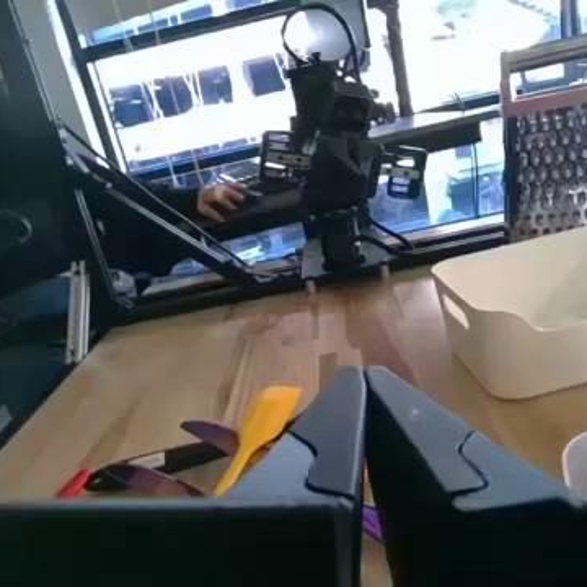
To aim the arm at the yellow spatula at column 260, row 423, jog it 56 millimetres to the left and 179 millimetres down.
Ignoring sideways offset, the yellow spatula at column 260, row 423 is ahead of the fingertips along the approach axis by 248 millimetres.
